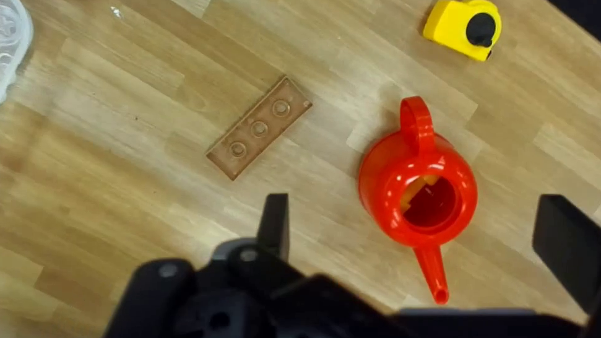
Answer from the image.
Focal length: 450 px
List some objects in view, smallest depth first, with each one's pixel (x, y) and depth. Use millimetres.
- red plastic teapot: [418, 189]; 460 mm
- brown rectangular block: [284, 103]; 460 mm

